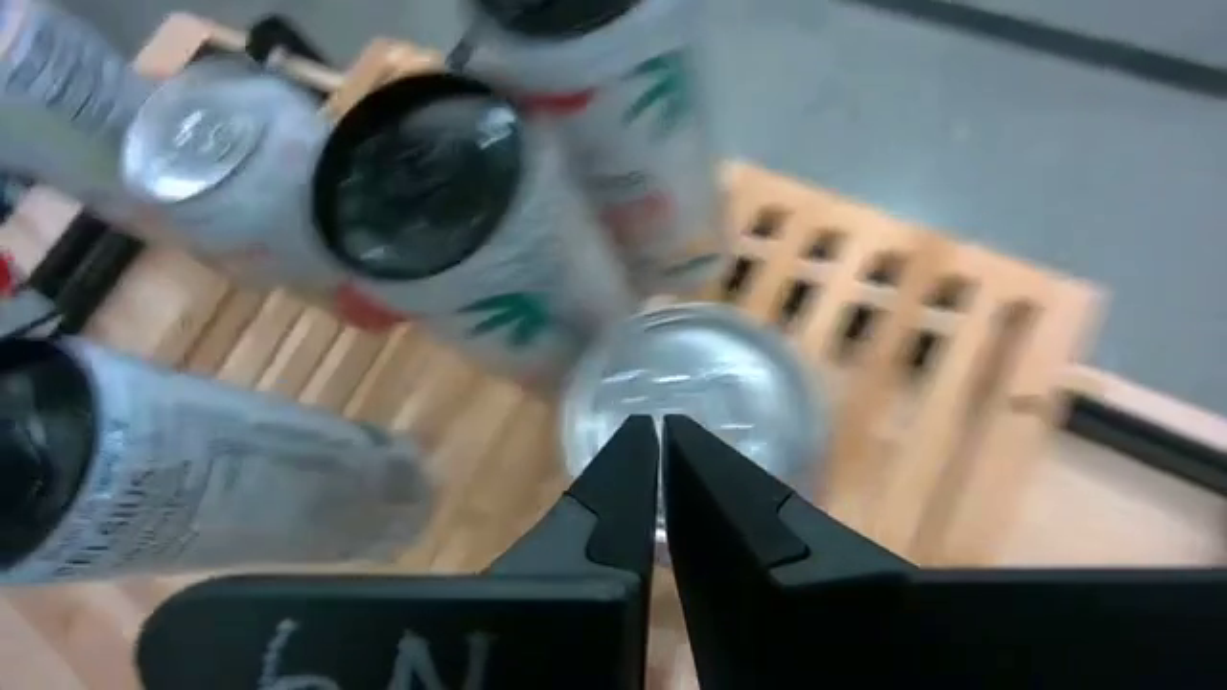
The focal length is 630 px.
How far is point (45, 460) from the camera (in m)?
0.132
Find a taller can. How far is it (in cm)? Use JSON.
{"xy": [595, 60], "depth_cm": 14.2}
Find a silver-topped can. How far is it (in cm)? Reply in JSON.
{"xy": [227, 133], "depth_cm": 19.7}
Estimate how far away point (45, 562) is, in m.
0.129
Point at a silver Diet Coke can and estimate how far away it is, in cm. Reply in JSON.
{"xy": [457, 227], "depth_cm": 12.8}
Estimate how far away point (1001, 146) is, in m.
1.298
